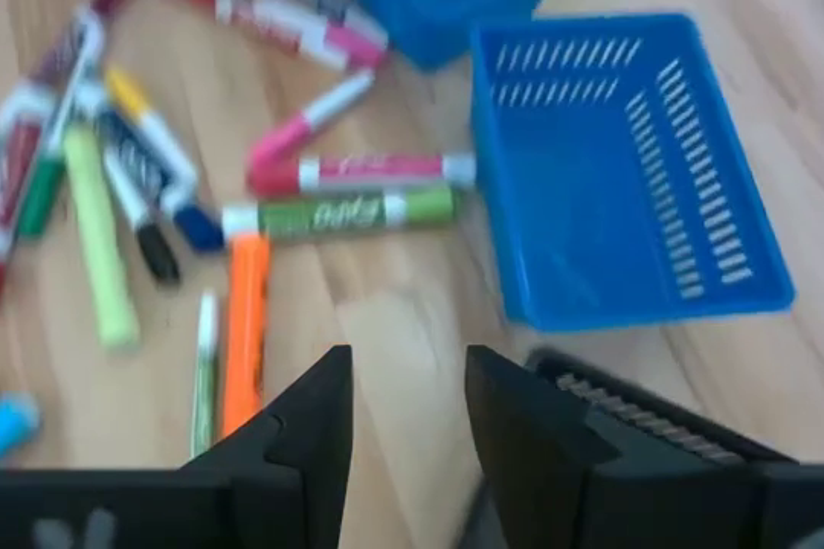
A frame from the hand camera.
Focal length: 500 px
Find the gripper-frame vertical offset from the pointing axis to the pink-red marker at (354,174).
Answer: up by 1.6 centimeters
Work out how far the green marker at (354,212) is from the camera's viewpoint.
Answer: approx. 25.2 centimeters
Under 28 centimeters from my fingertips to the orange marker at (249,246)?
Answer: yes
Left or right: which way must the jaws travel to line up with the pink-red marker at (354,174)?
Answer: left
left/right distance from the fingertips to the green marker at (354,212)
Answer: left by 1.5 centimeters
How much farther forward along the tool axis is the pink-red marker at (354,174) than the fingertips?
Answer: approx. 16.4 centimeters
